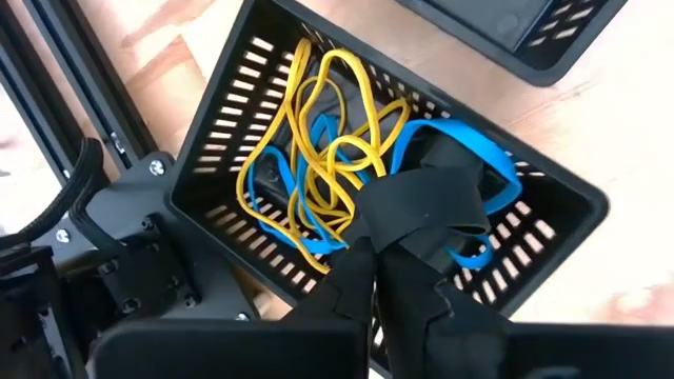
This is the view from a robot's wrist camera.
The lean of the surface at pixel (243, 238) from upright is 15°.
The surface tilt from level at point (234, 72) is 77°.
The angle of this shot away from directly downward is 20°.
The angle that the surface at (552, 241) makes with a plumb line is 12°.
